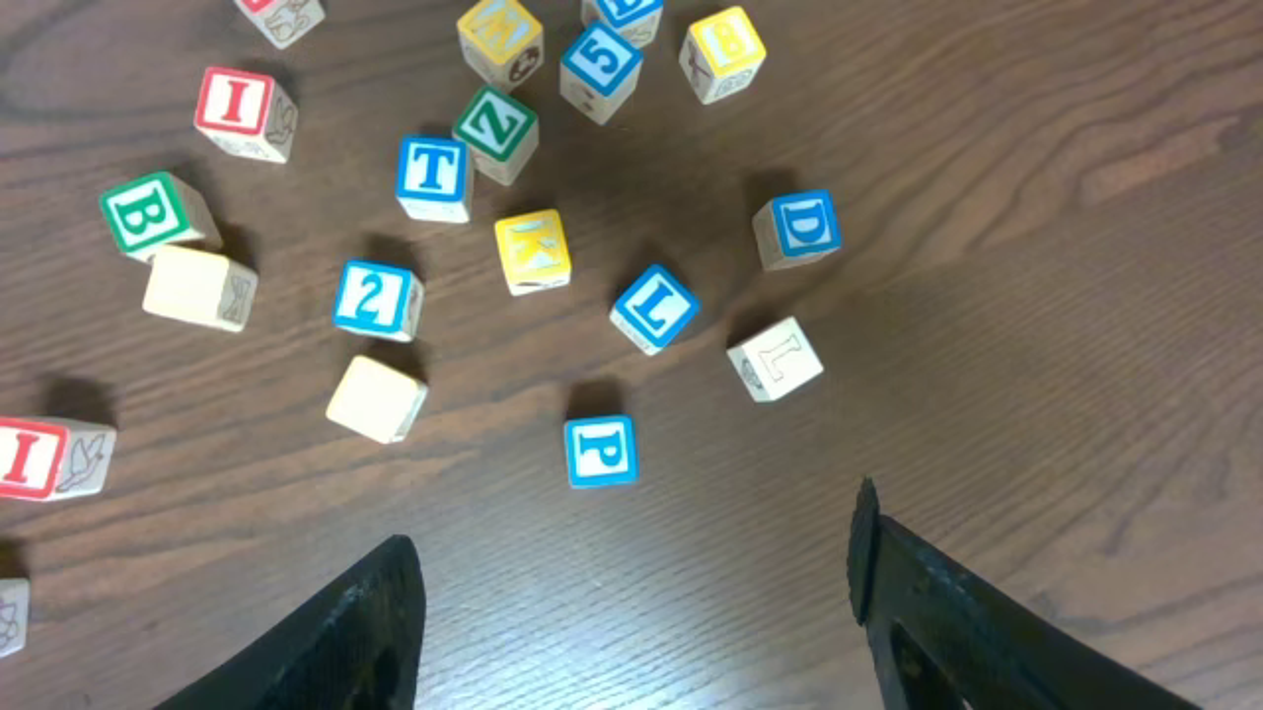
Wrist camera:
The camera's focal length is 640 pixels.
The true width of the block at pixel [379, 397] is 3.5 cm.
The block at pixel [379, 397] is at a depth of 28.0 cm.
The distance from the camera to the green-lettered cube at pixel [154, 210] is 27.7 cm.
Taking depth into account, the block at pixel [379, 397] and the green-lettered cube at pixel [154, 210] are 12.8 cm apart.
